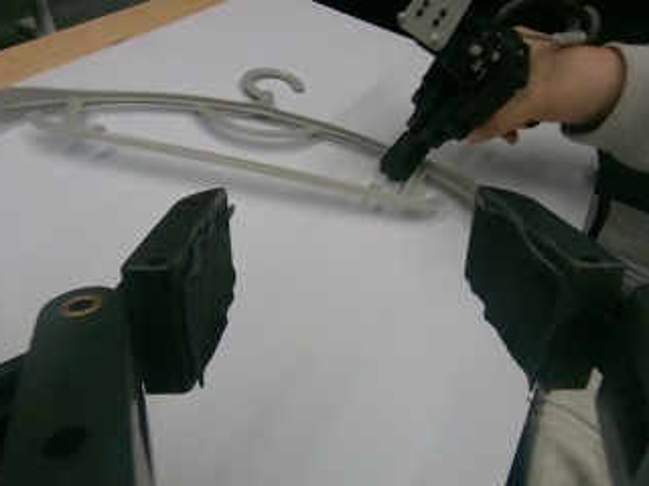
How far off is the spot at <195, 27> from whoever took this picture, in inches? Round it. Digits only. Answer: 21
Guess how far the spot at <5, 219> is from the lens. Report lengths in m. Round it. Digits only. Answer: 0.30
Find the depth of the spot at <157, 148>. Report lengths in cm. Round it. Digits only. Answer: 37
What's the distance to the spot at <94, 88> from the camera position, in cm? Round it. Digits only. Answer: 42
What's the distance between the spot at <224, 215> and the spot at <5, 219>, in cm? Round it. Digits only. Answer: 29
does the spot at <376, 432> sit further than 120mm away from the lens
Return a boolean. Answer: True
